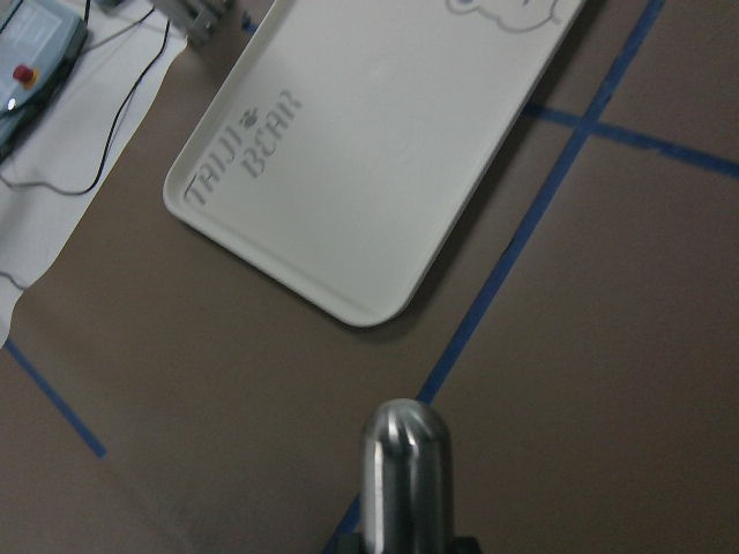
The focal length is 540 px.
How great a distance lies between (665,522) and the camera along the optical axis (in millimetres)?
285

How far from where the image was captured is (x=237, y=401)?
0.384 meters

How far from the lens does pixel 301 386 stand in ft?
1.210

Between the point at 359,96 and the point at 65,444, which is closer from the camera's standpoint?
the point at 359,96

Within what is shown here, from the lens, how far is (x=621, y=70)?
33.4cm

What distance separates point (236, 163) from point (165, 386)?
0.181 m

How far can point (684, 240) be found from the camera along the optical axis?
0.306m

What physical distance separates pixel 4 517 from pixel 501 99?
1.667 feet

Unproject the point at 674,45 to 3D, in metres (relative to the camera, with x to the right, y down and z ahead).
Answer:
(0.186, -0.143, 0.326)

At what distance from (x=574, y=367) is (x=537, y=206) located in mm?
102

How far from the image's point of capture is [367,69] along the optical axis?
40.0 cm

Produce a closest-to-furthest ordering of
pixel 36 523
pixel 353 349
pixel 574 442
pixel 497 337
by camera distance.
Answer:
1. pixel 574 442
2. pixel 497 337
3. pixel 353 349
4. pixel 36 523

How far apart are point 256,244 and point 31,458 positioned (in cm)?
26.3

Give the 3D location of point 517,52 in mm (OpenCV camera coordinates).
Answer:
(99, -153, 360)

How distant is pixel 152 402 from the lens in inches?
16.09

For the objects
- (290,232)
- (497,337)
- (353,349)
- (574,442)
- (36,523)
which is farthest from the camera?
(36,523)

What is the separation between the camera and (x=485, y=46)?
0.369 meters

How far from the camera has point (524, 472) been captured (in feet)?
1.027

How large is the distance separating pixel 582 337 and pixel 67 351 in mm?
401

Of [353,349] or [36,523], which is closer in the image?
[353,349]

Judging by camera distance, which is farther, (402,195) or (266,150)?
(266,150)

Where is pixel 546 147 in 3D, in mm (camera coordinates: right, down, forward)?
(112, -84, 341)

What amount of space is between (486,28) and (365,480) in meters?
0.339
